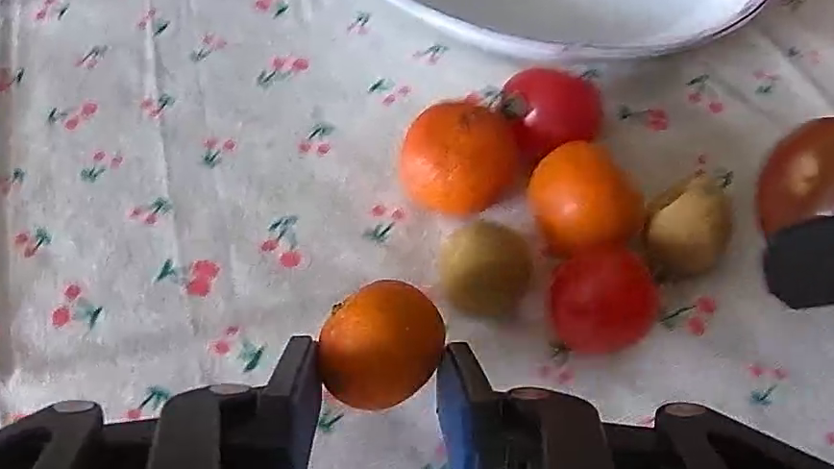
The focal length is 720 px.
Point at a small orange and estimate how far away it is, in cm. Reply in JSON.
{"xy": [382, 340], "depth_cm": 14.1}
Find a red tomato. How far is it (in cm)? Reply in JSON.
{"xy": [601, 297], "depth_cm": 17.1}
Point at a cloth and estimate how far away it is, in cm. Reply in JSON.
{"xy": [84, 145], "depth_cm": 23.3}
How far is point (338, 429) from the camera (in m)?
0.17
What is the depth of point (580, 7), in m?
0.26
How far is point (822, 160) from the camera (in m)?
0.14
